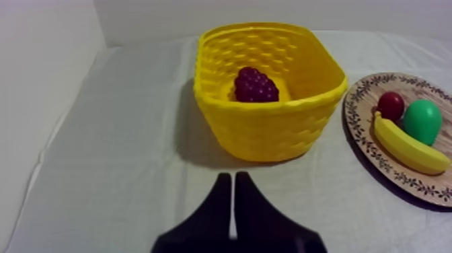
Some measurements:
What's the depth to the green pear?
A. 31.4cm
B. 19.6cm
A.
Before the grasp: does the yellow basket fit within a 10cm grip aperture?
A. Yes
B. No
B.
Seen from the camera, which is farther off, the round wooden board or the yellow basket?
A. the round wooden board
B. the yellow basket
A.
